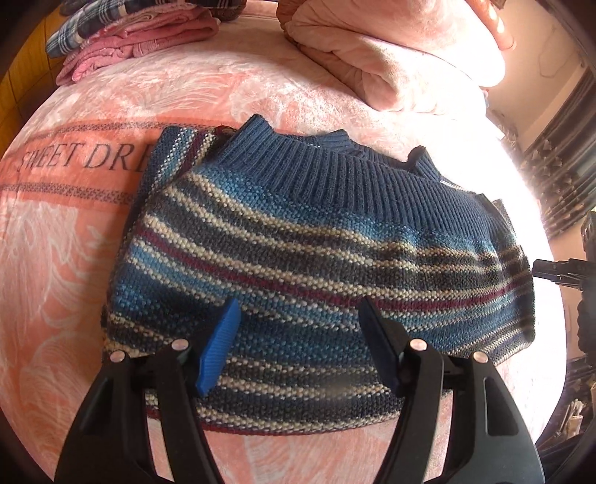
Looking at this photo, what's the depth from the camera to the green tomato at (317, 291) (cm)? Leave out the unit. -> Not found.
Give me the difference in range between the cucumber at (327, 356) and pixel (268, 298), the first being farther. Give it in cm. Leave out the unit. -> Cucumber not found.
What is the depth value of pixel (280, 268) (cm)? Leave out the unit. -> 15.0
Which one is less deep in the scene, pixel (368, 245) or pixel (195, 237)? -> pixel (195, 237)
